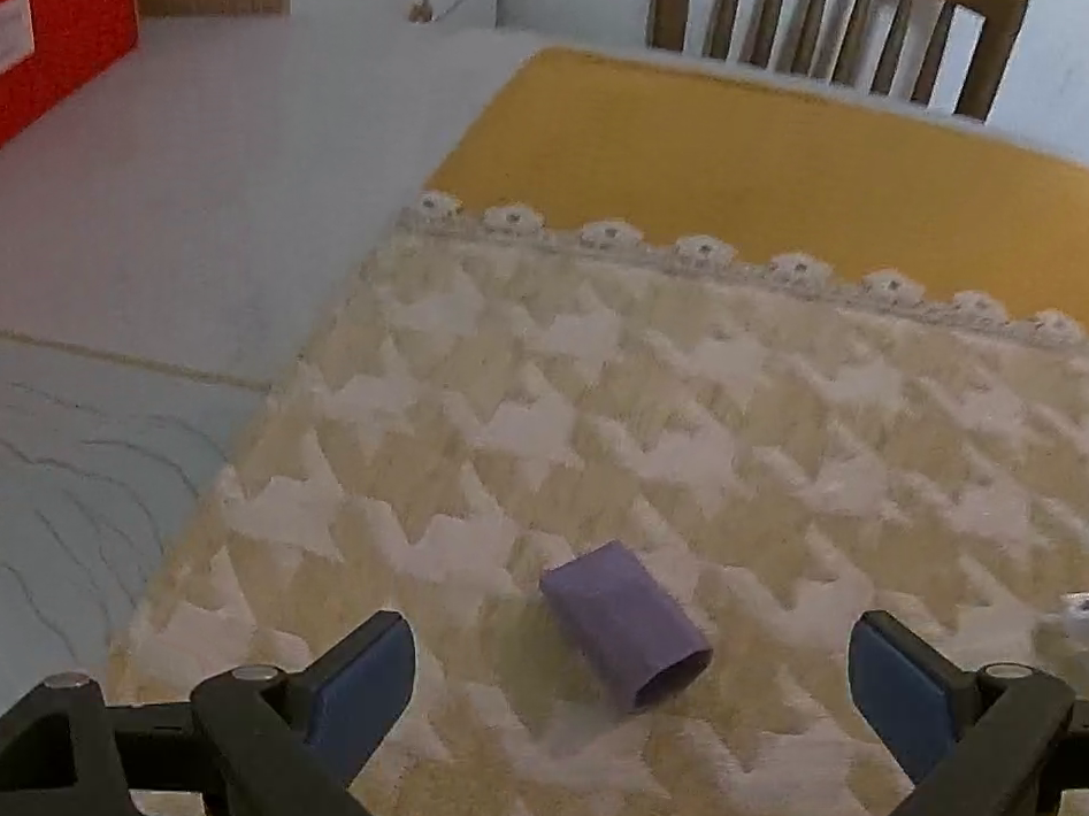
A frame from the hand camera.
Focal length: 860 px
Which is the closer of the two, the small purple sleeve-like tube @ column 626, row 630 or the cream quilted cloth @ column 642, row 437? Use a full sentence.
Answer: Looking at the small purple sleeve-like tube @ column 626, row 630 and the cream quilted cloth @ column 642, row 437, what sits nearer the lens is the small purple sleeve-like tube.
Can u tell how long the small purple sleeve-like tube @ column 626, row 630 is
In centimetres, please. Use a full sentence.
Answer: Judging from the image, the small purple sleeve-like tube @ column 626, row 630 is about 3.7cm long.
